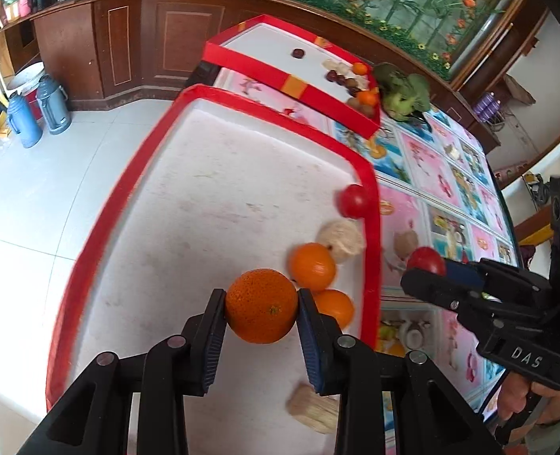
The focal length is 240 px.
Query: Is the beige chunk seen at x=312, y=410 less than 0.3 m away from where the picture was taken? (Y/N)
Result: Y.
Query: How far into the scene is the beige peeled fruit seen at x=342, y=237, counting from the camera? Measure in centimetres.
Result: 18.6
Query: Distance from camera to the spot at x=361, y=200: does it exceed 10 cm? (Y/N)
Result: Y.
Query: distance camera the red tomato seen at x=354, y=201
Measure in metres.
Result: 0.214
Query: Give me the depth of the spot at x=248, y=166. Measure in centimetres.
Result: 21.0
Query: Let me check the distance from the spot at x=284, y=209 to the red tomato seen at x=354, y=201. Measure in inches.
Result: 2.6
